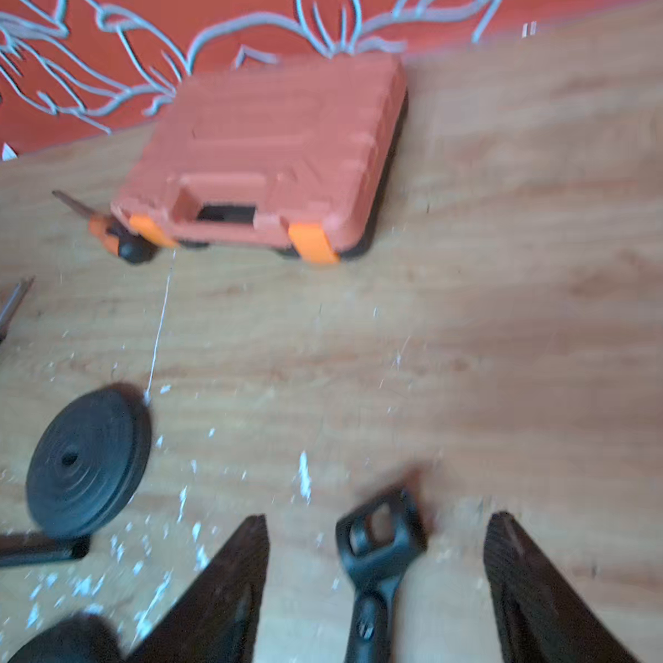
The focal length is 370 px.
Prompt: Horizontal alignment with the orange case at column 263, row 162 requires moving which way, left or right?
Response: left

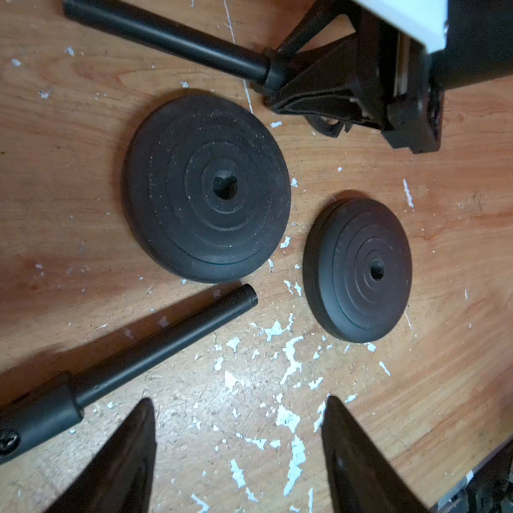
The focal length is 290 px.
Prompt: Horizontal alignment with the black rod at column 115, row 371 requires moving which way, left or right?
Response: left

